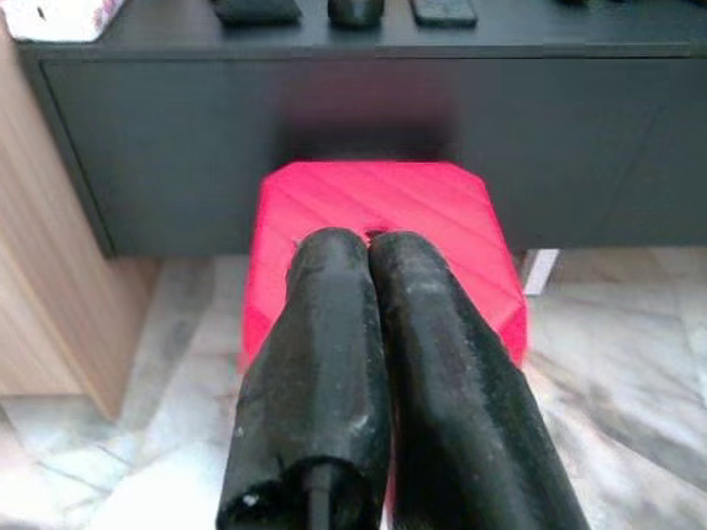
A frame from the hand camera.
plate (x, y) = Not in view
seat in frame = YES
